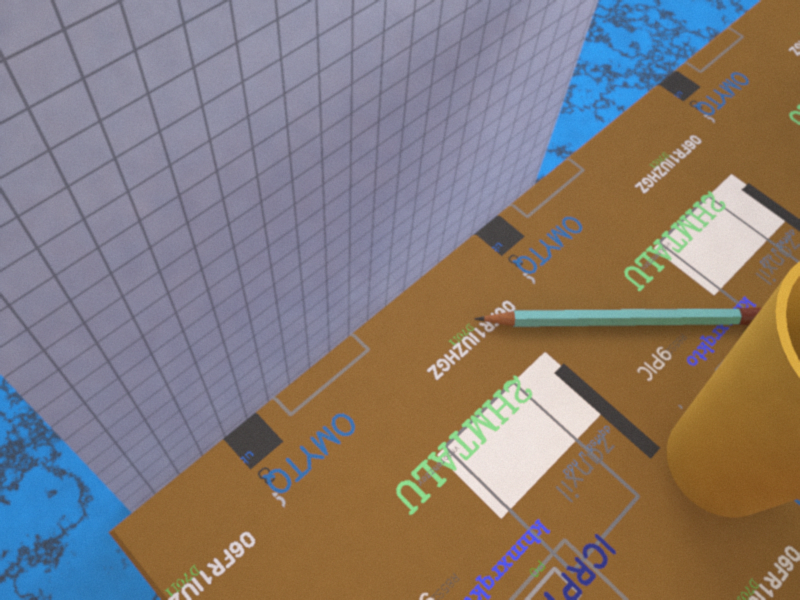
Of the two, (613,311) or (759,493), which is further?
(613,311)

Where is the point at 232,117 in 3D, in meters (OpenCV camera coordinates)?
(-0.144, -0.157, 0.660)

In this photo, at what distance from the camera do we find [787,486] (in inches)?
10.12

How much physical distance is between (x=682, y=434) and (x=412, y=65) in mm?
607

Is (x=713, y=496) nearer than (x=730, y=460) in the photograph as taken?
No

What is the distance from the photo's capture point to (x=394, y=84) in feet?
2.681

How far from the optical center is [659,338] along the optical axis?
347 millimetres

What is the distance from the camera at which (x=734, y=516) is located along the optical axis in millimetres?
307

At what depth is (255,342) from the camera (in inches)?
39.24

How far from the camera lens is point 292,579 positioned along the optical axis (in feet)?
0.939

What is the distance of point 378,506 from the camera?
0.302 meters

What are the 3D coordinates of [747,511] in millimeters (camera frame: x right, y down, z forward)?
(134, 82, 296)

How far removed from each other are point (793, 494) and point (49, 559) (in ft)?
3.373

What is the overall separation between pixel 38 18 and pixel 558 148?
1.131m

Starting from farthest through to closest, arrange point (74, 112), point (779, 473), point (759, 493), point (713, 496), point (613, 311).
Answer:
1. point (74, 112)
2. point (613, 311)
3. point (713, 496)
4. point (759, 493)
5. point (779, 473)

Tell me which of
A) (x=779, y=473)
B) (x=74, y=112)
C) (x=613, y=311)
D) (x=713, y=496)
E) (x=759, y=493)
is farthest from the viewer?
(x=74, y=112)

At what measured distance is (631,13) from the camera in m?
1.666

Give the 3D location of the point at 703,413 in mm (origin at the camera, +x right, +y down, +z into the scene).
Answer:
(110, 41, 278)

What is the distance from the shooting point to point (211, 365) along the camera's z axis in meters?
0.949

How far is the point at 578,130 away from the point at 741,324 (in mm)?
1203

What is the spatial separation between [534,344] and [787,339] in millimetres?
133

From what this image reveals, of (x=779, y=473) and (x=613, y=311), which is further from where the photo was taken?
(x=613, y=311)

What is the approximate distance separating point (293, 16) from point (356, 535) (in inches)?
18.52
